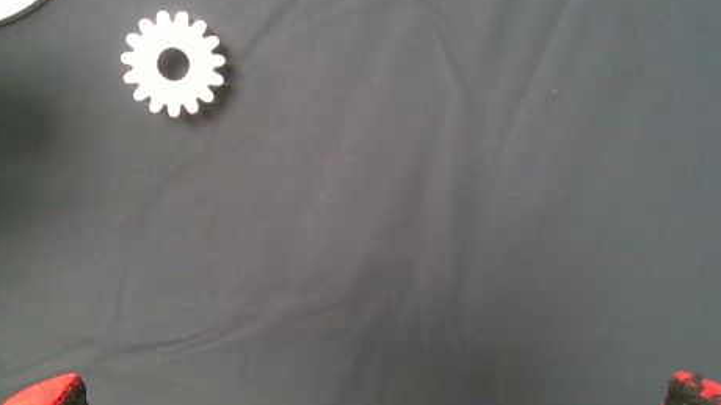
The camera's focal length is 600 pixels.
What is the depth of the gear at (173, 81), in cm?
30.6
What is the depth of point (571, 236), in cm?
36.8
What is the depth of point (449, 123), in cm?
35.0
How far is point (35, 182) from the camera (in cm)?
33.6
